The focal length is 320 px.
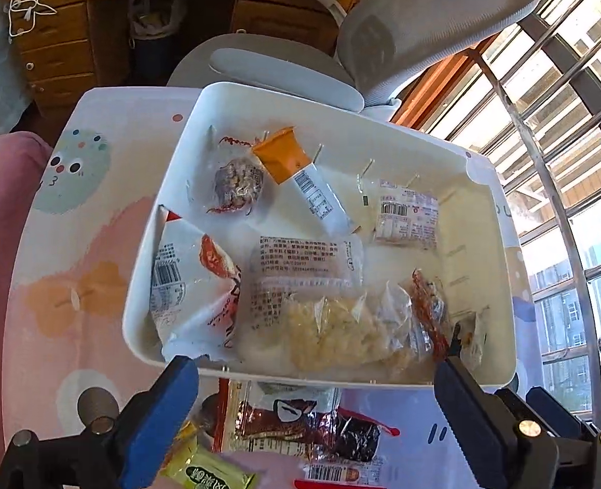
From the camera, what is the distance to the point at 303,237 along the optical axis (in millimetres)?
306

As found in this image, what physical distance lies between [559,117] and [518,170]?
0.150 meters

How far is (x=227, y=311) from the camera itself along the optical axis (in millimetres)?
208

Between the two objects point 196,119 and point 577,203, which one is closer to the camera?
point 196,119

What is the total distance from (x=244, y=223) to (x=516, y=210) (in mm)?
551

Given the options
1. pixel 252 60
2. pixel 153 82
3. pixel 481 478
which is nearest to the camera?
pixel 481 478

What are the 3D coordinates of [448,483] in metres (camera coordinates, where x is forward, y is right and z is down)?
(0.243, 0.157, 0.251)

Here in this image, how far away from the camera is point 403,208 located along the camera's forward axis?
31.5cm

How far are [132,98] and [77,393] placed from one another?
13.38 inches

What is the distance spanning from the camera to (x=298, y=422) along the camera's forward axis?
214mm

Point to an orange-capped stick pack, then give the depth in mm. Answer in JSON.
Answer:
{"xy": [301, 178], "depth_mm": 295}

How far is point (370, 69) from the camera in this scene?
58.6 centimetres

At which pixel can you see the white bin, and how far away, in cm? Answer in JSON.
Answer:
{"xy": [490, 191], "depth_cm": 30.3}

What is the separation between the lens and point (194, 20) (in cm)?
101.7

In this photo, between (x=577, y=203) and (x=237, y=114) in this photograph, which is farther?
(x=577, y=203)

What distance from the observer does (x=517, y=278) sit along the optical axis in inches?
15.18

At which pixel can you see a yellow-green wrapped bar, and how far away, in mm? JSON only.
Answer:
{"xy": [210, 484], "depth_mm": 189}

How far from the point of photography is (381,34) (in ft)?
1.887

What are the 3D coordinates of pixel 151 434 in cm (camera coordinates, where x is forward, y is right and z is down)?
(6.9, -4.2, 5.0)

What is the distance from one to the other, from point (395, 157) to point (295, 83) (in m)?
0.180

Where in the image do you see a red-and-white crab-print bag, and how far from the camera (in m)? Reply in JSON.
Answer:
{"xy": [195, 289], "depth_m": 0.206}
